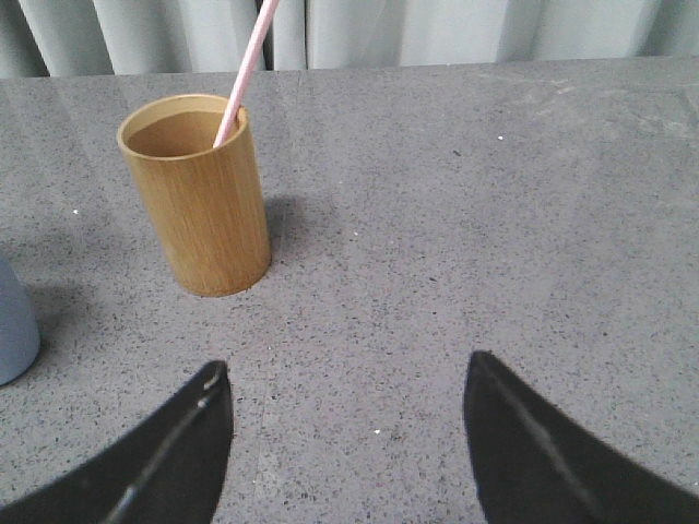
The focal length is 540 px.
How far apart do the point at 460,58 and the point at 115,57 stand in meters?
0.430

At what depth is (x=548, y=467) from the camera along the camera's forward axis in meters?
0.072

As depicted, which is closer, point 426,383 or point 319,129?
point 426,383

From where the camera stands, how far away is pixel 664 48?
0.698 m

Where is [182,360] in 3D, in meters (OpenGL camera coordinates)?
(-0.113, -0.077, -0.373)

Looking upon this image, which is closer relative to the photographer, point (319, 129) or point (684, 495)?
point (684, 495)

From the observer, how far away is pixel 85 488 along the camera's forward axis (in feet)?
0.224

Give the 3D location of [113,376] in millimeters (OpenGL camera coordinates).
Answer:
(-157, -86, -366)

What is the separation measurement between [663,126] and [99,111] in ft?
2.005

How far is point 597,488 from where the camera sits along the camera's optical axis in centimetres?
6.6

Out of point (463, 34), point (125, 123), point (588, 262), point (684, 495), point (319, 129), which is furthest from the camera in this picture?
point (463, 34)

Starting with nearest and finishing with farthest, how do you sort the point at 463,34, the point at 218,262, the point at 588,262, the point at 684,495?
the point at 684,495
the point at 218,262
the point at 588,262
the point at 463,34

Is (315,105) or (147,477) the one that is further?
(315,105)

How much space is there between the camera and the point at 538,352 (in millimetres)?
371

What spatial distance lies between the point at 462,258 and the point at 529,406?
35.4 centimetres

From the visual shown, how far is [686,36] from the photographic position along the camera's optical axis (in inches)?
26.85

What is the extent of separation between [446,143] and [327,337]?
269mm

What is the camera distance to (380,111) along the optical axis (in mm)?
602

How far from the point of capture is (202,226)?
1.172 feet

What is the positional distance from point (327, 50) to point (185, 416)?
0.640 metres

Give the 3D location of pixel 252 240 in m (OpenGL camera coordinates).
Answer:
(-0.068, 0.006, -0.391)

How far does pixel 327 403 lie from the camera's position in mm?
347

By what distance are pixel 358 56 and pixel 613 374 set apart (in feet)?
1.611
